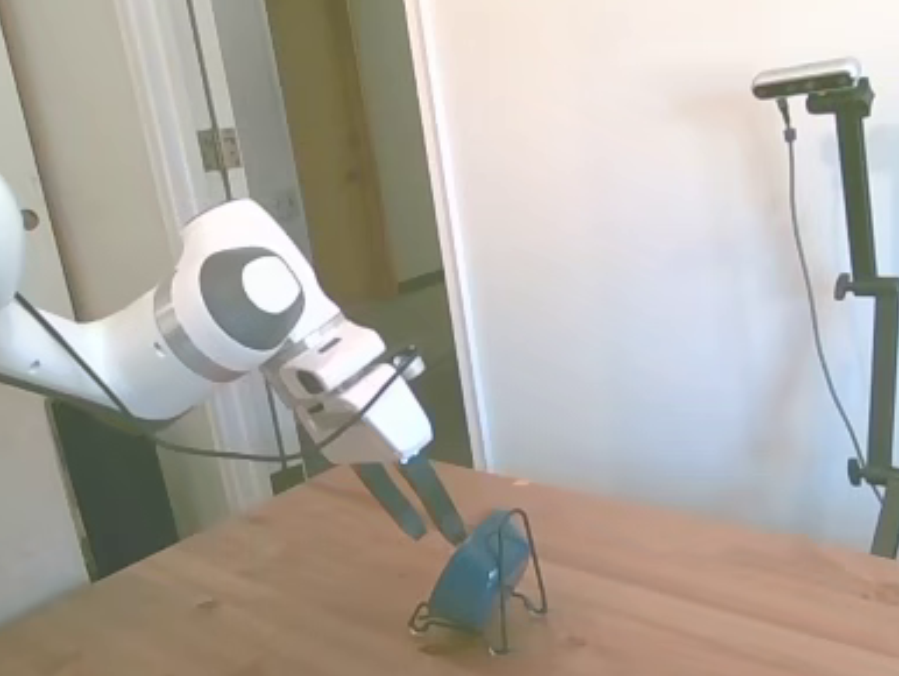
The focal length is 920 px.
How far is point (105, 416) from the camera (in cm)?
71.6
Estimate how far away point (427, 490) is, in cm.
79.3
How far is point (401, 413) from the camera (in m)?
0.745
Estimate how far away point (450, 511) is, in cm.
80.7
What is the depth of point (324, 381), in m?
0.734
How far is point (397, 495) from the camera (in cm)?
88.1
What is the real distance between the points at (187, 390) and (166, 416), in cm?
3.9
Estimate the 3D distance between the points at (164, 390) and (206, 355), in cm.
5.2
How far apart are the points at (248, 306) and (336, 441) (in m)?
0.213
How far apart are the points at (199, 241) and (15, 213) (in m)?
0.210
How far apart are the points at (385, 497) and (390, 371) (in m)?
0.175
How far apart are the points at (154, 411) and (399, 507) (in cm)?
25.7
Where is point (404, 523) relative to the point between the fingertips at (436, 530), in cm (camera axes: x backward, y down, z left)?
-2.8, -0.1, 3.4
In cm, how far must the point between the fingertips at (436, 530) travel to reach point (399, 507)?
5.0
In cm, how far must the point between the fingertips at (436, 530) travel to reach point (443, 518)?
5.4
